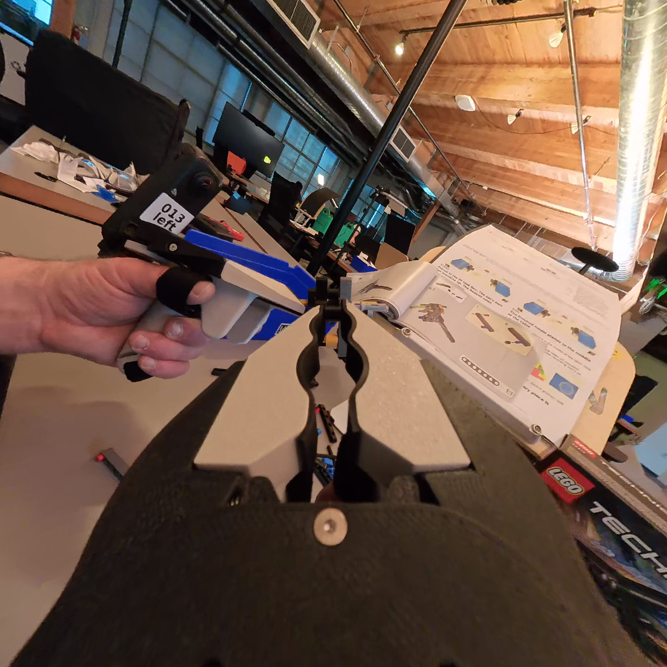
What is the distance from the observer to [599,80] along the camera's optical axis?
105.85 inches

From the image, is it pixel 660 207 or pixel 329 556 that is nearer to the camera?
pixel 329 556

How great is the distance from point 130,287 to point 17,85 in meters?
5.578

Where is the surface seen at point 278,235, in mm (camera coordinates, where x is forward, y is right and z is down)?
(2712, -534, -948)

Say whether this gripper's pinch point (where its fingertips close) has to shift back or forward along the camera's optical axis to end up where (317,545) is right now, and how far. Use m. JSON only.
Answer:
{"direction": "back", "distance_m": 0.105}

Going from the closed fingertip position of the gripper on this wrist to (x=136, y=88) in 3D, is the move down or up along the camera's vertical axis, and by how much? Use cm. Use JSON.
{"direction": "up", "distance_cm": 69.8}

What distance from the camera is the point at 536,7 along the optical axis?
8.422 ft

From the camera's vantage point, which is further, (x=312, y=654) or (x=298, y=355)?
(x=298, y=355)

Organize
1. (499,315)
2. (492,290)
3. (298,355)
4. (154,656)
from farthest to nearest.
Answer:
(492,290), (499,315), (298,355), (154,656)

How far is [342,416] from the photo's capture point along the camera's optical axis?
458mm

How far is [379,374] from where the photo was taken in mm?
89

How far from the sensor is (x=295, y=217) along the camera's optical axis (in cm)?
345.0

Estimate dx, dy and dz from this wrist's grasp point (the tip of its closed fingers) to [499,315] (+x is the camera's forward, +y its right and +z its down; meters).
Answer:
(0.272, 0.251, -0.012)

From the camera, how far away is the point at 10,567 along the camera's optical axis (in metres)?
0.163

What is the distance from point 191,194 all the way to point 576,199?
600.0 centimetres

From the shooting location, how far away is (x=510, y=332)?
1.338 feet

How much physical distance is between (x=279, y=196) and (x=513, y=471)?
2923mm

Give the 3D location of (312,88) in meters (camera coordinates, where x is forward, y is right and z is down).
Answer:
(4.970, -0.367, -4.353)

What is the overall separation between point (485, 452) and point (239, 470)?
5.7 centimetres

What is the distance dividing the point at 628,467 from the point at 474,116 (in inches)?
202.71

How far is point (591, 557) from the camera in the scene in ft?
0.804

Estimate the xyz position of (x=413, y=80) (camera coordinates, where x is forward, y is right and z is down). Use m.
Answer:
(0.969, 0.276, -0.875)

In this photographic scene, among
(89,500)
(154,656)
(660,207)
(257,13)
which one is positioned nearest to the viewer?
(154,656)

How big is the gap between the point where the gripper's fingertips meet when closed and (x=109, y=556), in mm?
123

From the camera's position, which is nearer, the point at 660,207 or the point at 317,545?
the point at 317,545

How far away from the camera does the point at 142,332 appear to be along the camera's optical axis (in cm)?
20.7
